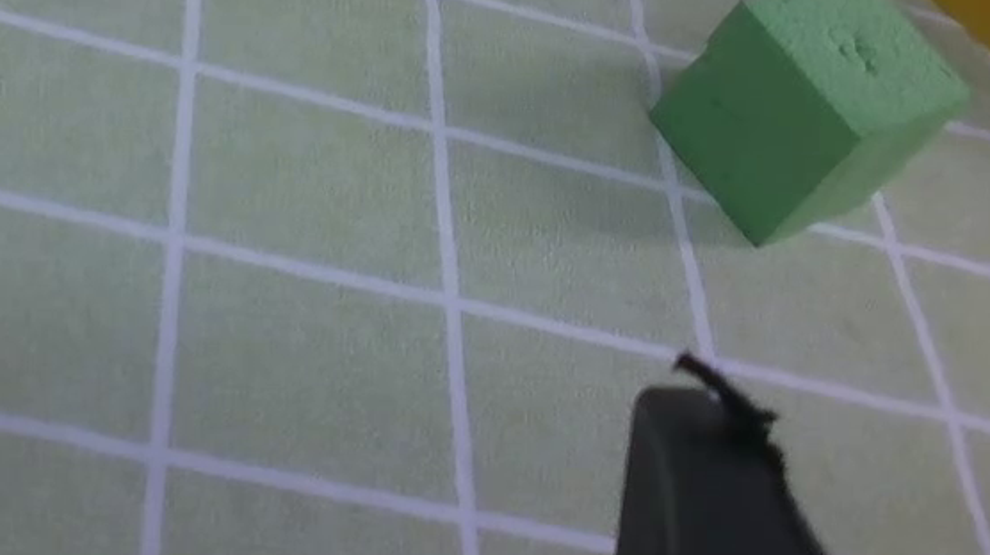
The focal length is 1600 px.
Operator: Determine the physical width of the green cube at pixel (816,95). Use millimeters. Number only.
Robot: 48
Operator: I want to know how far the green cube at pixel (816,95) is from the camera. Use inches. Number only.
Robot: 11.0
